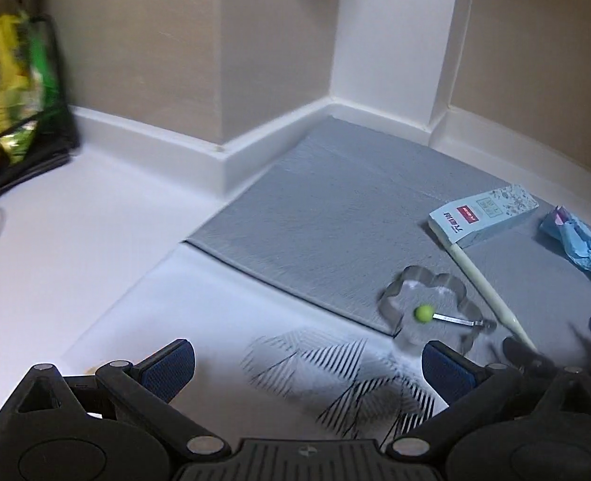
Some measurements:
Operator: Looking at this photo, what's the depth of the white desk seen at (60, 245)? I need it in m. Just the number.
Robot: 0.301
Operator: Is point (285, 317) or the black rack seen at (61, 127) the nearer one?
Robot: point (285, 317)
Operator: Please compute the straight-line distance between point (72, 282) and the white desk seen at (60, 245). I need it in m. Just the number.
Robot: 0.063
